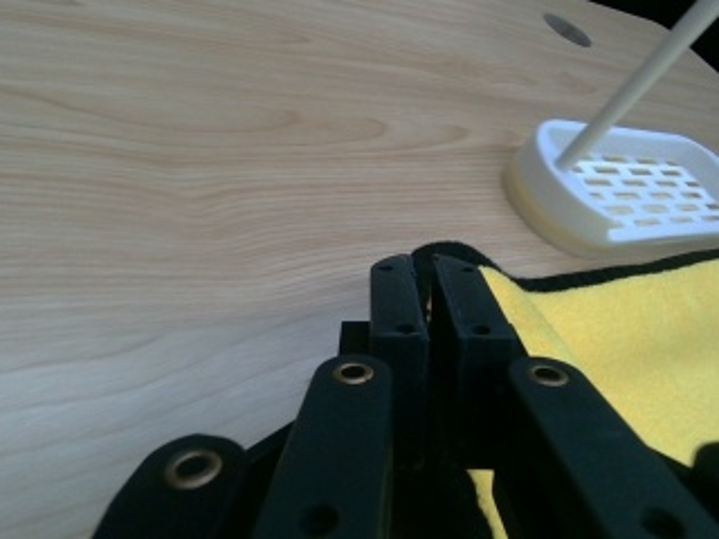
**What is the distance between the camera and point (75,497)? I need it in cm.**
10.0

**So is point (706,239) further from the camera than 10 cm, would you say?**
yes

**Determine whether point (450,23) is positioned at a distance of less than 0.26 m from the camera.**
no

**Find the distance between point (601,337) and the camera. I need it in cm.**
18.4

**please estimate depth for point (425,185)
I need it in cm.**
20.7

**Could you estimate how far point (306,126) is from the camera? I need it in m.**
0.201

